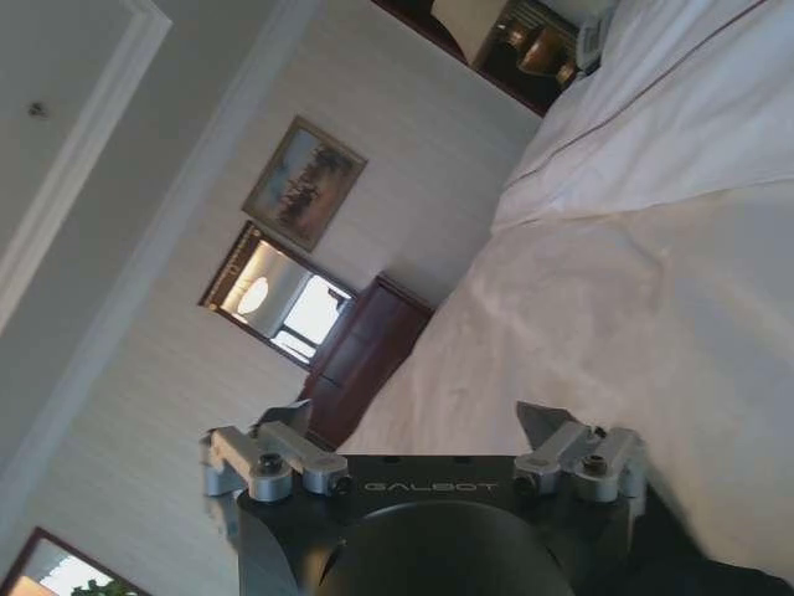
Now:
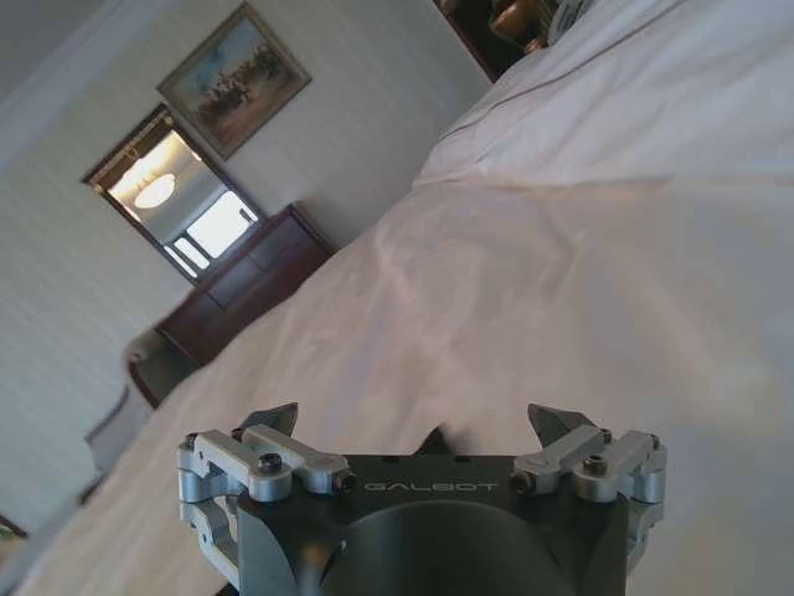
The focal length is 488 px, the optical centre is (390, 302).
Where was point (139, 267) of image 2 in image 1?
[258, 366]
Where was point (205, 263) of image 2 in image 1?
[311, 350]
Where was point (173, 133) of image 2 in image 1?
[261, 242]
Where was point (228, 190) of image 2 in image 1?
[315, 277]
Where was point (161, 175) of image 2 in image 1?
[255, 280]
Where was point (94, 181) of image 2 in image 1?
[209, 302]
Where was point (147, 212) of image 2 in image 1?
[251, 315]
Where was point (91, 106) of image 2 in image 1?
[193, 239]
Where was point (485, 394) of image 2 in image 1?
[626, 396]
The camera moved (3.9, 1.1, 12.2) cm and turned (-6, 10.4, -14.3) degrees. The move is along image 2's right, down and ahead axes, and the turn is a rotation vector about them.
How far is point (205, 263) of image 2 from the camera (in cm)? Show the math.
Match in image 1: (311, 350)
Lens distortion: small
With the camera's turn undone = (311, 350) rotated by (6, -10.4, 14.3) degrees = (214, 267)
Disparity in x = 214 - 205 = 9 px, too small to triangulate
Estimated depth ~ 331.5 cm
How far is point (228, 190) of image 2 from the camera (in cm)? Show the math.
Match in image 1: (315, 277)
Lens distortion: small
With the camera's turn undone = (315, 277) rotated by (6, -10.4, 14.3) degrees = (236, 193)
Disparity in x = 236 - 228 = 8 px, too small to triangulate
Estimated depth ~ 322.5 cm
